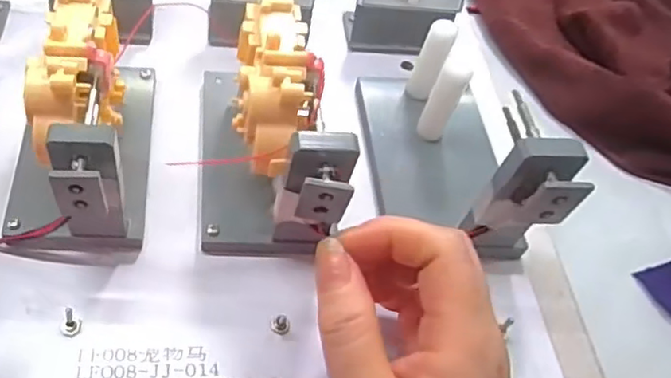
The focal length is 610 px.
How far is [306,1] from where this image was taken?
14.92 inches

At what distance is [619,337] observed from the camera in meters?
0.42

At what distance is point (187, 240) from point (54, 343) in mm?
81

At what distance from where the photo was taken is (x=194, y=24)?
1.310ft

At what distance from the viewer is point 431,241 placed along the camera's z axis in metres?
0.24

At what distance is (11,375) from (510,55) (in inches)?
17.52

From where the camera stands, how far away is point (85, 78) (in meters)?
0.26

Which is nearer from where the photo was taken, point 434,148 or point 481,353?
point 481,353

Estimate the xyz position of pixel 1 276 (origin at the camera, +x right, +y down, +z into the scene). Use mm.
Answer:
(-161, 43, 271)

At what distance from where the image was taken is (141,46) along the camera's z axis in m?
0.37

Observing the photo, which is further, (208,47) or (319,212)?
(208,47)

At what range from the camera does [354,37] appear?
40.9cm

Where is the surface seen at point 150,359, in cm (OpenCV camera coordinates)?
(-8.4, 7.7, 26.6)

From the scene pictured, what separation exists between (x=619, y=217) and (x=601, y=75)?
0.359 ft

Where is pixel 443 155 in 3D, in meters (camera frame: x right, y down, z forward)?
(0.058, -0.019, 0.361)

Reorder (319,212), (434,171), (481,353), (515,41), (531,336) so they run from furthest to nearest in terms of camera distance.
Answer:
(515,41)
(434,171)
(531,336)
(319,212)
(481,353)

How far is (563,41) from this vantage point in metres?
0.56

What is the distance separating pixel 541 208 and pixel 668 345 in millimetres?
194

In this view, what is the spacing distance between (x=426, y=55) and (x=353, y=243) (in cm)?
15.7

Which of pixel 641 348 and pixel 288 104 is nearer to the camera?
pixel 288 104

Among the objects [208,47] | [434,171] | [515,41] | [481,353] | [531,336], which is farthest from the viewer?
[515,41]

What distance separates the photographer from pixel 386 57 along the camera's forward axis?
41.2cm

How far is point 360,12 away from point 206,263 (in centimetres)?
19.9
